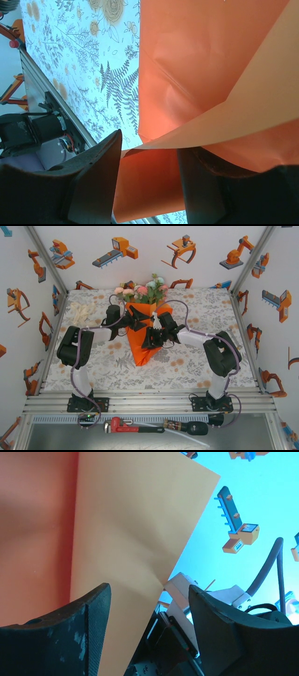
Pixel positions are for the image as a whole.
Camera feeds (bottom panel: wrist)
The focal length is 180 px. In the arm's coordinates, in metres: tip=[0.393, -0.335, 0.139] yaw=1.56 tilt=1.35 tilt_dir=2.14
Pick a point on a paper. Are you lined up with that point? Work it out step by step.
Paper: pixel (131, 522)
Going straight down, the gripper lands at: (32, 573)
Offset right in the picture ≈ 0.031 m
Offset up in the picture ≈ 0.048 m
Picture right, in the arm's axes = (cos(yaw), sin(yaw)) = (cos(1.56), sin(1.56)) = (0.011, 1.000)
Picture up, in the arm's axes = (-sin(yaw), cos(yaw)) = (-1.000, 0.011)
Move = offset right × picture right + offset up × picture up = 0.031 × (0.011, 1.000) + 0.048 × (-1.000, 0.011) = (-0.048, 0.032) m
New position = tip + move = (0.393, -0.335) + (-0.048, 0.032) = (0.345, -0.303) m
Length of the move = √((-0.048)² + 0.032²) = 0.058 m
Lined up (within 0.02 m)? 0.058 ≥ 0.02, so no
